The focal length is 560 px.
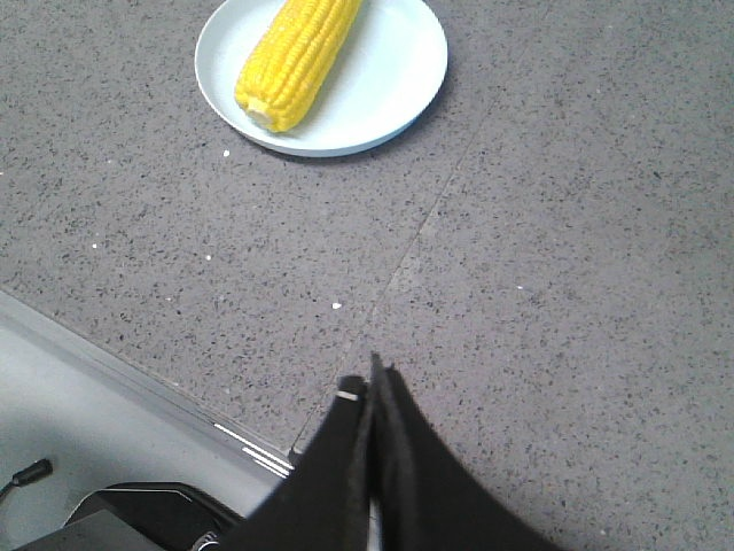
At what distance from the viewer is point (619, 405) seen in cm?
31.5

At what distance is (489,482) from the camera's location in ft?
0.97

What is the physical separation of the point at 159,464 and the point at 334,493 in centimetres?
105.5

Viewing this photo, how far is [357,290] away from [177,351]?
11.1cm

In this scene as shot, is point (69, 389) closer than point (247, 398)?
No

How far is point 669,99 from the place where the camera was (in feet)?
1.38

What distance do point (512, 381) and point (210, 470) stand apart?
0.82m

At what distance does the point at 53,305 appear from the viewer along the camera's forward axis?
34.1cm

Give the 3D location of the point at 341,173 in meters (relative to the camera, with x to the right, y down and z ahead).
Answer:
(-0.015, -0.061, 0.388)

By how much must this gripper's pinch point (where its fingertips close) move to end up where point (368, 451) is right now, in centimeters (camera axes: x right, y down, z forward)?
(-0.2, -0.3, -2.9)

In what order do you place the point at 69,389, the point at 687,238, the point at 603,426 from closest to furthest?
the point at 603,426 < the point at 687,238 < the point at 69,389

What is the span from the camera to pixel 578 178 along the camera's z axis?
386 millimetres

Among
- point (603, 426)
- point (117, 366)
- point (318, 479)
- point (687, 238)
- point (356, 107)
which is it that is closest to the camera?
point (318, 479)

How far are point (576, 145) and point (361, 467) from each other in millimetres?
370

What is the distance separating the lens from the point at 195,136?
402mm

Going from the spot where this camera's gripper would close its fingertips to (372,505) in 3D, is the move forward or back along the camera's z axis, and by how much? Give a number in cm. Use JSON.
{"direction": "back", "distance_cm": 2.0}

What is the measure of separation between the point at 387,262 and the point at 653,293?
6.40 inches

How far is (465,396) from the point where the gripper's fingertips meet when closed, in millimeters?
211

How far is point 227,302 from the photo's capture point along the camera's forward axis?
34.3 centimetres

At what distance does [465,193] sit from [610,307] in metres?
0.12

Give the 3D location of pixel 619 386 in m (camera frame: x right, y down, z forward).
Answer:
(0.144, 0.070, 0.320)

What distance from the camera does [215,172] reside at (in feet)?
1.27

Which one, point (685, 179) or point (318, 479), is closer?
point (318, 479)

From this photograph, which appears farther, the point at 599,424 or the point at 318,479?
the point at 599,424

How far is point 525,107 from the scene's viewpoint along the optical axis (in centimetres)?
41.5

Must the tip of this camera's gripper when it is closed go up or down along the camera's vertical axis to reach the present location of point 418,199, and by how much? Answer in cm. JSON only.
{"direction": "up", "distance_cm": 7.4}

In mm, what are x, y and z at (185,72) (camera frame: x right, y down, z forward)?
(-135, -143, 431)
